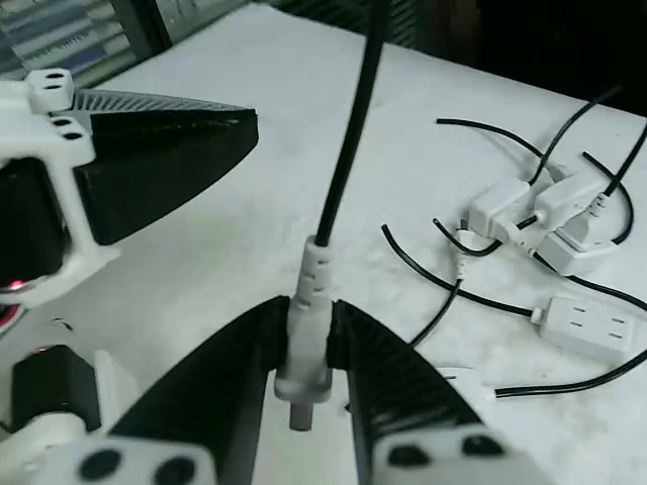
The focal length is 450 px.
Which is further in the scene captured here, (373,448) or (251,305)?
(251,305)

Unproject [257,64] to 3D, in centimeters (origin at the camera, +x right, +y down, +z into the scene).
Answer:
(-10.2, -24.2, 61.8)

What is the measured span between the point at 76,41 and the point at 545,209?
2.311ft

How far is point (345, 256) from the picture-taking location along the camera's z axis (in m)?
0.377

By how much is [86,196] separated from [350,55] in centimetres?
54.2

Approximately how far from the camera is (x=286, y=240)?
39.6 centimetres

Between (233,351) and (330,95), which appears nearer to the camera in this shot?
(233,351)

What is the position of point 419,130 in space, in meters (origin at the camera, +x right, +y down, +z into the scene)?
(0.090, -0.116, 0.473)

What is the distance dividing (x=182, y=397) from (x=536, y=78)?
54.0cm

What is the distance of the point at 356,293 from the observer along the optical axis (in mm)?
351

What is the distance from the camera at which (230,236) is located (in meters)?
0.407

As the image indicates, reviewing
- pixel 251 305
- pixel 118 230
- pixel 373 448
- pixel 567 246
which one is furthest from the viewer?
pixel 251 305

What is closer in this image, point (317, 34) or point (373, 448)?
point (373, 448)

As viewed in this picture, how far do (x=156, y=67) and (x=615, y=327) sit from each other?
25.10 inches

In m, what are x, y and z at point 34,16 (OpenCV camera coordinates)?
(-0.420, -0.319, 0.638)

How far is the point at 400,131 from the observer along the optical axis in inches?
18.80

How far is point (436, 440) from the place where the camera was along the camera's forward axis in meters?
0.080

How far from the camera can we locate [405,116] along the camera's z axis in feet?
1.617

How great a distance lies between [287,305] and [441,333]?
0.214 metres

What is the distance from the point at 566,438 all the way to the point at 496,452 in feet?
0.760

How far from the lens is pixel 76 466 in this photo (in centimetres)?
7.0

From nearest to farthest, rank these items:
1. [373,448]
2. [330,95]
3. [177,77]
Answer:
1. [373,448]
2. [330,95]
3. [177,77]

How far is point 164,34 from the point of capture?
0.760 meters
